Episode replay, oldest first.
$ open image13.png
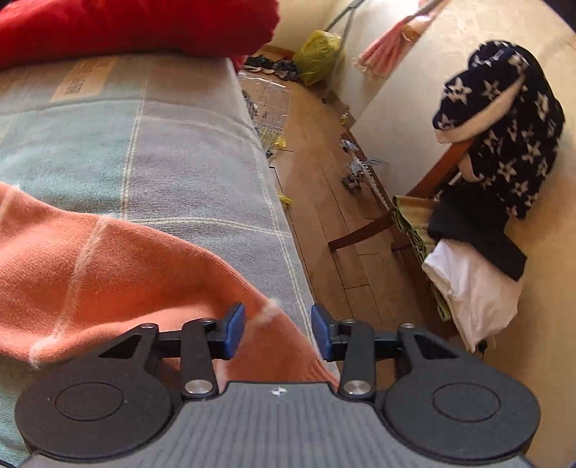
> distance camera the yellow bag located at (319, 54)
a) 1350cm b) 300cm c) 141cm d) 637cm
c) 141cm
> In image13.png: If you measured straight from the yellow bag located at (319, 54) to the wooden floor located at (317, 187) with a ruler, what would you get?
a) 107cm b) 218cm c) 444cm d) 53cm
a) 107cm
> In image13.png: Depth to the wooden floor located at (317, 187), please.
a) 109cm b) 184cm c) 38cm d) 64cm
a) 109cm
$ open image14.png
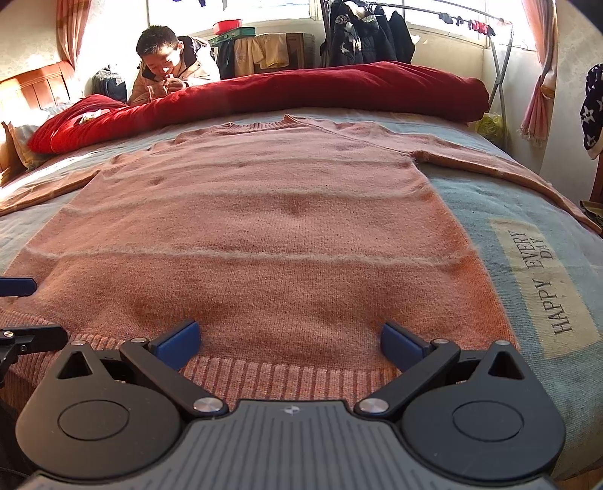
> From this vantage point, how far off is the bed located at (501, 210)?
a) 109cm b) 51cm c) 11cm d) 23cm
d) 23cm
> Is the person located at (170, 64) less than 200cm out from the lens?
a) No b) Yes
b) Yes
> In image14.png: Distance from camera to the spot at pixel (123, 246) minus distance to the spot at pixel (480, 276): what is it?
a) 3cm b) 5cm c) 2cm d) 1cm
b) 5cm
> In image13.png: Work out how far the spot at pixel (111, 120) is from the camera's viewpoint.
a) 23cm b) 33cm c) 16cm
a) 23cm
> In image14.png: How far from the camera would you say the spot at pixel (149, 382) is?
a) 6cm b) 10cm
a) 6cm
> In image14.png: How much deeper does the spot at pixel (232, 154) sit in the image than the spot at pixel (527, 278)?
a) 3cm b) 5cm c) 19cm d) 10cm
c) 19cm
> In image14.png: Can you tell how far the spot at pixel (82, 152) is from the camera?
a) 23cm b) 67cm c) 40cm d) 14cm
b) 67cm
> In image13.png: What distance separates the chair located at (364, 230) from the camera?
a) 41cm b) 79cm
b) 79cm
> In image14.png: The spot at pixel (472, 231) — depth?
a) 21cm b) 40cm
a) 21cm
